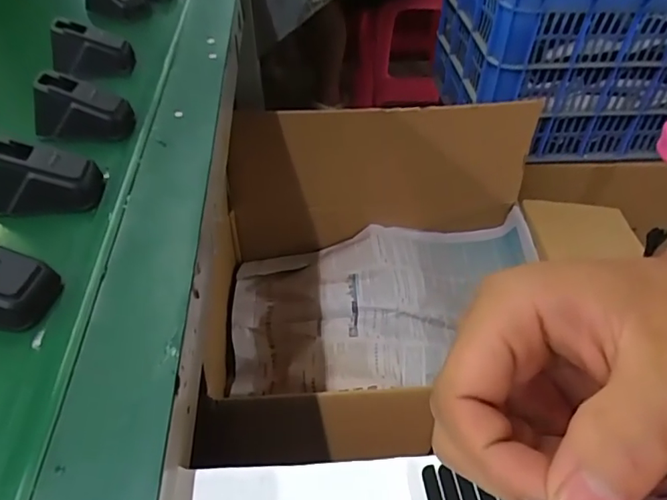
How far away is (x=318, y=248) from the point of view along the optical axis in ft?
3.049

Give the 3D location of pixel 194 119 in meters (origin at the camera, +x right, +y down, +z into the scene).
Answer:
(-0.117, -0.109, 0.440)

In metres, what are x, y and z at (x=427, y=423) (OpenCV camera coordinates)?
(0.114, 0.210, 0.611)

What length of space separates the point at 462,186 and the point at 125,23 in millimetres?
540

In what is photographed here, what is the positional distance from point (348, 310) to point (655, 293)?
65.3 centimetres

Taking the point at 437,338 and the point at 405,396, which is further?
the point at 437,338

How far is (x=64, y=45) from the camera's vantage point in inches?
19.20

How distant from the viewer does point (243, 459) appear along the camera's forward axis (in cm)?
62.1

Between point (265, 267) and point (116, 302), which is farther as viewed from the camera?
point (265, 267)

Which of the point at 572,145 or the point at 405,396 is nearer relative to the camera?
the point at 405,396

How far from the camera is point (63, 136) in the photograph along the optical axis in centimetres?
41.4

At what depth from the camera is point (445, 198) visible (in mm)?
872

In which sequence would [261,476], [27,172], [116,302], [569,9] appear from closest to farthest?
[261,476] < [116,302] < [27,172] < [569,9]

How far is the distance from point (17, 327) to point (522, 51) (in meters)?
0.779

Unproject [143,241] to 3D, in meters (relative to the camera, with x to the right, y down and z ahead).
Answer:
(-0.120, -0.005, 0.327)

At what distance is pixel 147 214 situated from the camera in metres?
0.346

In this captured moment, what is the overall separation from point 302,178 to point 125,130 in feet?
1.375

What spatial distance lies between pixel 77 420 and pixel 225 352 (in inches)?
22.86

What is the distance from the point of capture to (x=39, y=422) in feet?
0.811

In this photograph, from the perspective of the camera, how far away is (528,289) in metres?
0.159

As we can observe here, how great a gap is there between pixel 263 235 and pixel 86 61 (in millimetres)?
442

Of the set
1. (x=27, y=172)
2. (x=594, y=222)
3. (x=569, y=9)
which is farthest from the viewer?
(x=594, y=222)

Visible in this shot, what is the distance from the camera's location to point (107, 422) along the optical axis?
0.237 metres
